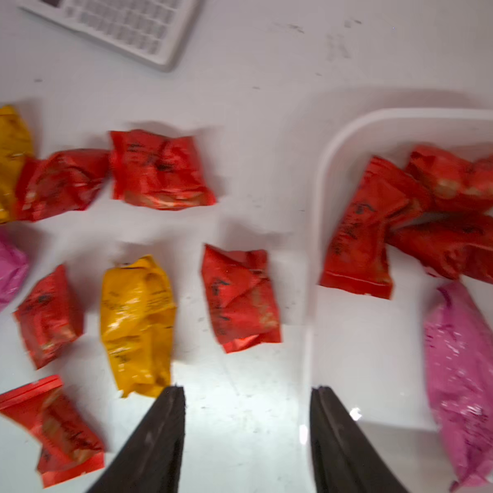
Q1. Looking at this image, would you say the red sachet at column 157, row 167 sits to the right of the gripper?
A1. no

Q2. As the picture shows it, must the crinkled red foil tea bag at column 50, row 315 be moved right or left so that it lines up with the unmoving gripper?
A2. right

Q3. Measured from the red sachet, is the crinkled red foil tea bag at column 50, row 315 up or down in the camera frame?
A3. down

